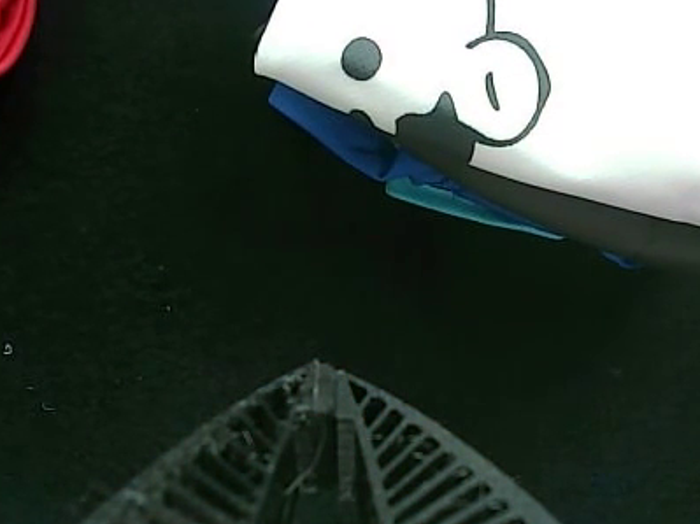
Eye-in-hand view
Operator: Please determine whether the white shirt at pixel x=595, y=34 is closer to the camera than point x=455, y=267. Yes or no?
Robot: Yes
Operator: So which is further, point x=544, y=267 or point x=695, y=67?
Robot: Point x=544, y=267
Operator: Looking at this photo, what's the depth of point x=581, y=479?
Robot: 29.7 cm
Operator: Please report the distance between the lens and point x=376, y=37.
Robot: 19.9 cm
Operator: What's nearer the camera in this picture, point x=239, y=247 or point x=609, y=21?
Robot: Point x=609, y=21
